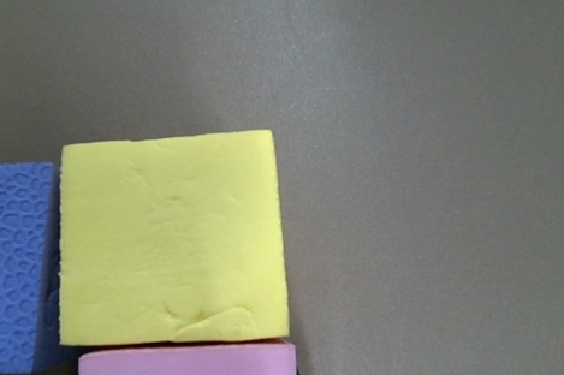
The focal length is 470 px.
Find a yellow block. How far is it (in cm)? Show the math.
Position in the image: (172, 242)
Edges: (61, 248), (280, 233)
Size in the image = √((280 − 61)² + (248 − 233)²) = 220 px
Actual size ≈ 6.2 cm
Distance from the camera = focal length × actual size / size in the image = 470 × 6.2 / 220 = 13.2 cm
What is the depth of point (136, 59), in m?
0.212
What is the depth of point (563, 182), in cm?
19.3
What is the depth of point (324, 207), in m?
0.194
